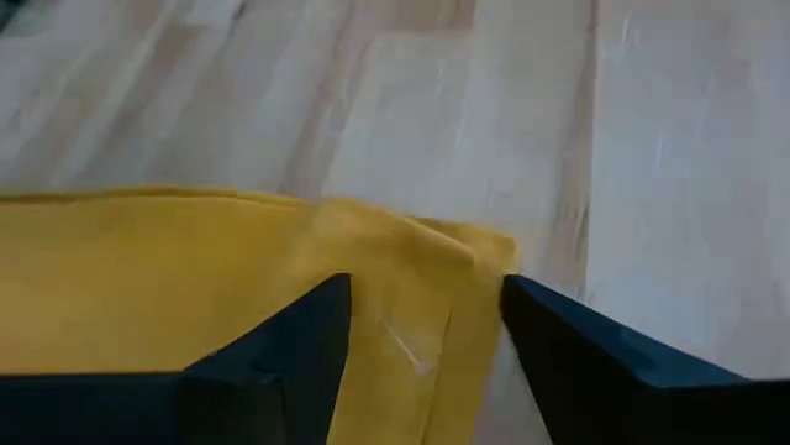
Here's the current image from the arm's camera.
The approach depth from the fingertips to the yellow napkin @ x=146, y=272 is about 21 millimeters.
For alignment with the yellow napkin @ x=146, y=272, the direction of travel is left.
